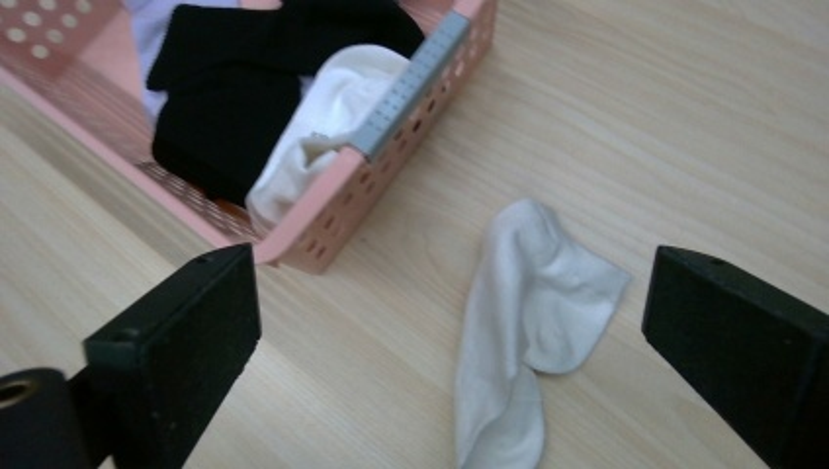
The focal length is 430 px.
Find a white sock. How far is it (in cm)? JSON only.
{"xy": [544, 294], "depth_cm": 22.9}
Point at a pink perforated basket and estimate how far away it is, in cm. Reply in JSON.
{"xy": [67, 53], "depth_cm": 31.4}
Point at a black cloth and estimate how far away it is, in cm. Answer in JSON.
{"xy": [237, 53], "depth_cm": 26.4}
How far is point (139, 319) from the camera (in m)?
0.062
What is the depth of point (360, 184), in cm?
22.1
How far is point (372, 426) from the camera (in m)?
0.223
